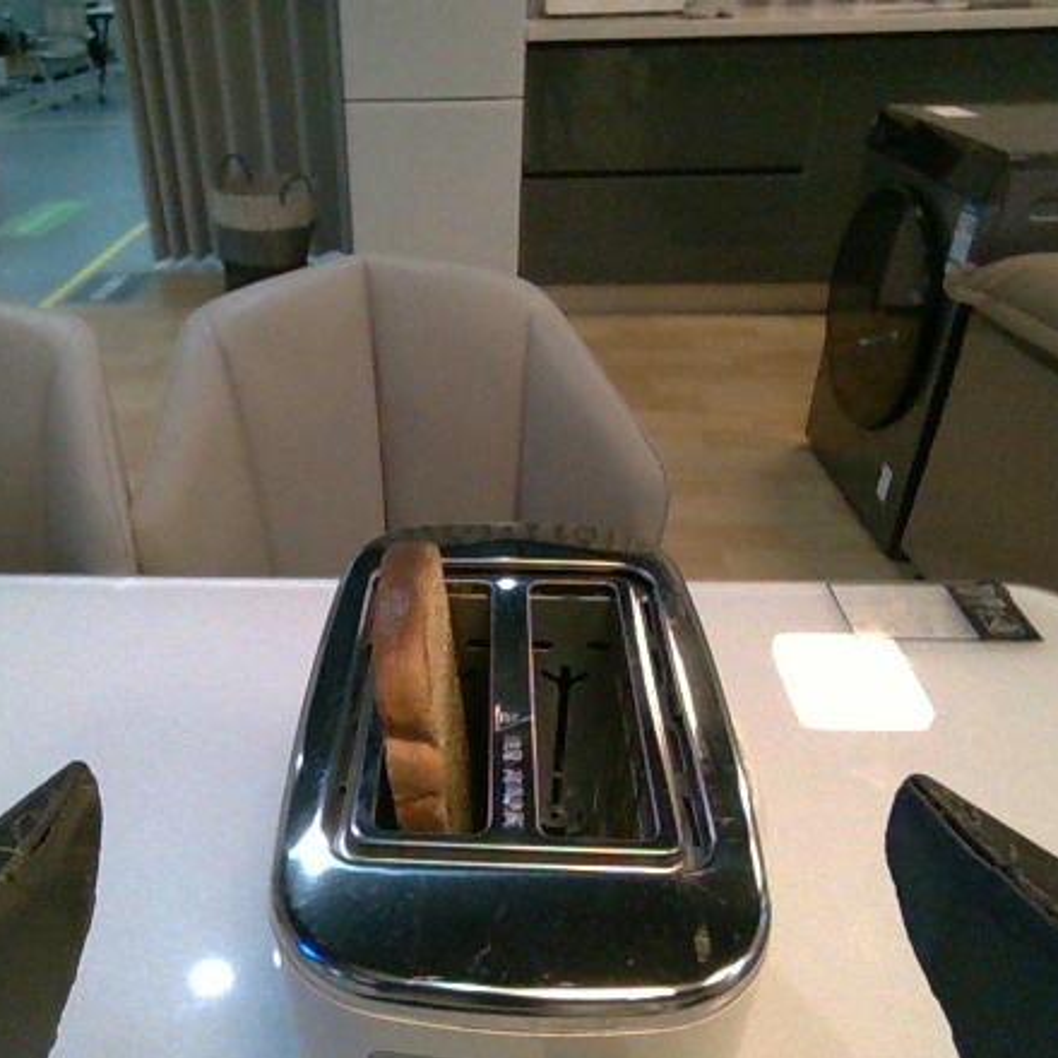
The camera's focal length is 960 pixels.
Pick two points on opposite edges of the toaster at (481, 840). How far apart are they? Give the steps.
Actual size ≈ 14.8 cm
Endpoints: (277, 840), (756, 840)
Size in the image = 756 - 277 = 479 px
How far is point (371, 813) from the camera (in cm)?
30.7
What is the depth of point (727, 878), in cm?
28.0
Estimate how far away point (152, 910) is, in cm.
50.2
